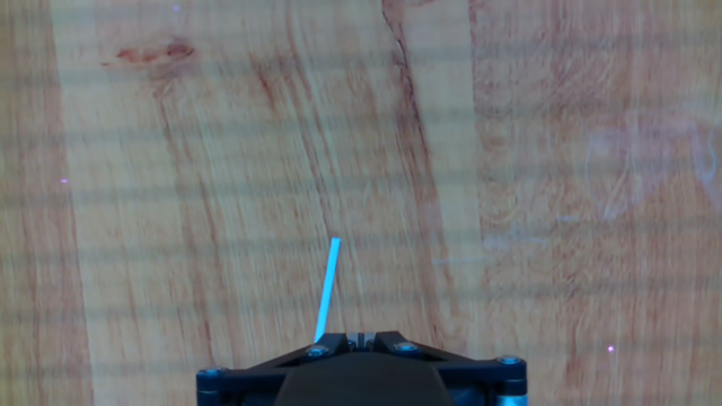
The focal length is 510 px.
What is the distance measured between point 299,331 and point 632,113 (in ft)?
0.871

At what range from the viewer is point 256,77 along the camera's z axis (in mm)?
338

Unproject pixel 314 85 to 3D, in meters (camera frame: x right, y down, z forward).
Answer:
(-0.034, -0.083, 0.338)

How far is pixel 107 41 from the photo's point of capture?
338 millimetres

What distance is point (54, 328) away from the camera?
355 millimetres

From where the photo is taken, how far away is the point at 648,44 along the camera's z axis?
0.332 metres

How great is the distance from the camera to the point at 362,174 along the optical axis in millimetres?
343

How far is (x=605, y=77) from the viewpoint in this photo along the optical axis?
33.4 centimetres

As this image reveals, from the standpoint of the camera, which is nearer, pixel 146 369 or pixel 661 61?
pixel 661 61

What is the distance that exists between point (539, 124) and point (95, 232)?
1.010ft

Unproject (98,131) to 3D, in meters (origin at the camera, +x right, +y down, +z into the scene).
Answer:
(-0.179, -0.053, 0.343)

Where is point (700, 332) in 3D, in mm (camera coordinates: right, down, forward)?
(228, 83, 347)

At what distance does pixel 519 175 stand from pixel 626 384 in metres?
0.162

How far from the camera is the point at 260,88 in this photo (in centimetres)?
33.9

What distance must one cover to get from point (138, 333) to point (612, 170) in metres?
0.339

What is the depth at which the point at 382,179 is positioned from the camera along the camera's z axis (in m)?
0.343

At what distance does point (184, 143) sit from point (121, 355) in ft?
0.505

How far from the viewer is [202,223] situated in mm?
347

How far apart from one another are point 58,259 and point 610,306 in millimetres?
378
